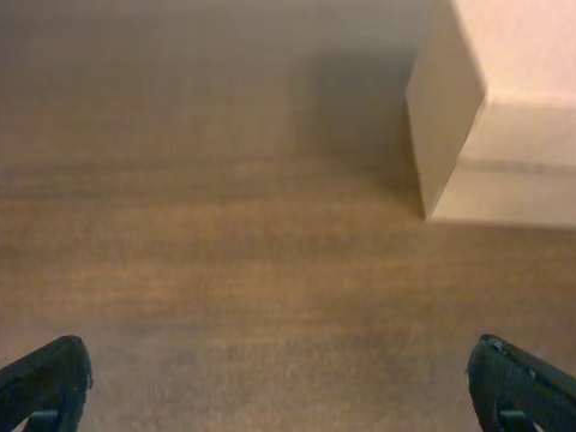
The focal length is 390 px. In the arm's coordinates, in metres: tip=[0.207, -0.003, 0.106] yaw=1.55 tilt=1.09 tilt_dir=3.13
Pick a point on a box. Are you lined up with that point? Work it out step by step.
Box: pixel (538, 90)
Spot straight below the gripper: (285, 428)
Gap right in the image ≈ 0.116 m
Gap up in the image ≈ 0.120 m
Image right, in the arm's axes = (cos(yaw), sin(yaw)) = (cos(1.55), sin(1.55)) = (0.021, 1.000)
Image up, in the arm's axes = (-sin(yaw), cos(yaw)) = (-1.000, 0.021)
Move = gap right × image right + gap up × image up = 0.116 × (0.021, 1.000) + 0.120 × (-1.000, 0.021) = (-0.118, 0.119) m
New position = tip + move = (0.207, -0.003) + (-0.118, 0.119) = (0.089, 0.116) m
Length of the move = √((-0.118)² + 0.119²) = 0.168 m
Lined up (within 0.02 m)? 0.168 ≥ 0.02, so no
